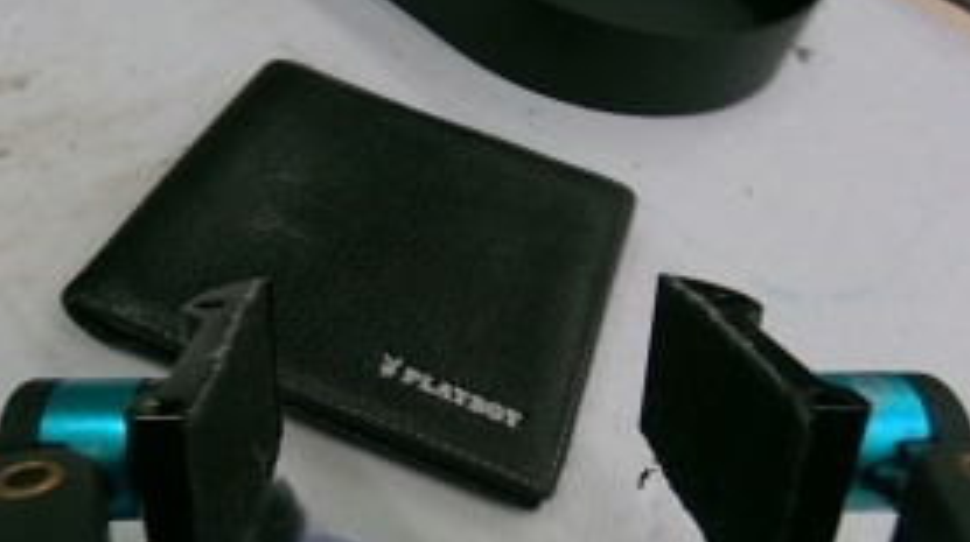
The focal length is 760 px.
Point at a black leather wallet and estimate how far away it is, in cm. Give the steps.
Position in the image: (432, 239)
Edge pixels: (160, 183), (590, 352)
Size in the image = √((590 − 160)² + (352 − 183)²) = 462 px
Real size ≈ 11.1 cm
Depth = focal length × real size / size in the image = 760 × 11.1 / 462 = 18.3 cm
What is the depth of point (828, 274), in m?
0.220
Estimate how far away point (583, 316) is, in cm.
18.2
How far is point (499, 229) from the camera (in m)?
0.193
